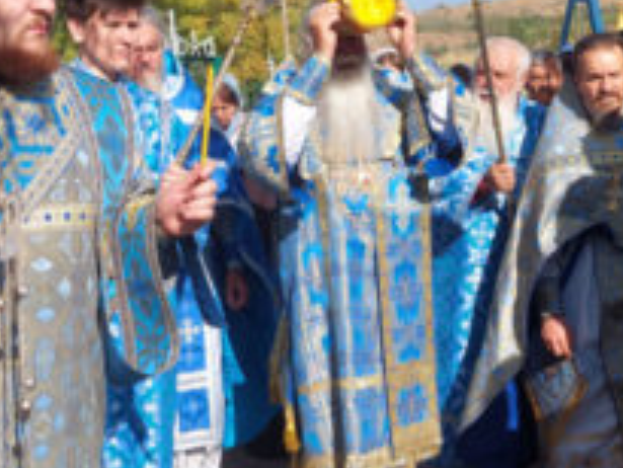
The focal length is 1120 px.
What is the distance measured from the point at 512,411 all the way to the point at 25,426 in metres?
3.50

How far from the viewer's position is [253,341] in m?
5.43

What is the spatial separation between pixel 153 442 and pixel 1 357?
1873 millimetres

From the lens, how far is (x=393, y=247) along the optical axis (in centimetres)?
411

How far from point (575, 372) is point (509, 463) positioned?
1.14m

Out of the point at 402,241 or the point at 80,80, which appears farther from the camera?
the point at 402,241

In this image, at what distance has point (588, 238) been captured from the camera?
14.5 ft

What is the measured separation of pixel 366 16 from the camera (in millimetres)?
3829

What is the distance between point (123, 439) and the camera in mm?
3837

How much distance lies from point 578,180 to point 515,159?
0.76m

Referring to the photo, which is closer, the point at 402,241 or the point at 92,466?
the point at 92,466

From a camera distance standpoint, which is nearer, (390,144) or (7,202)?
(7,202)

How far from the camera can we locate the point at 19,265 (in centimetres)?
210

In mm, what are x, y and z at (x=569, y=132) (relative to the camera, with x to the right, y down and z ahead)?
(996, -393, 4264)

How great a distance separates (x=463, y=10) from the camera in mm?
3913

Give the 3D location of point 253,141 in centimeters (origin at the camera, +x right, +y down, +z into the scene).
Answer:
(-21, -34, 405)

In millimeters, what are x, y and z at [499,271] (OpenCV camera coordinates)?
(738, 147, 4370)

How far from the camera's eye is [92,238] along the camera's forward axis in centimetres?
226

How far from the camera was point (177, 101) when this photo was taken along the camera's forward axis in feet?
15.8

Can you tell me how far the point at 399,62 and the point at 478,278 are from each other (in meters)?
1.41

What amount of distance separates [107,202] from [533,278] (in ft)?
7.67
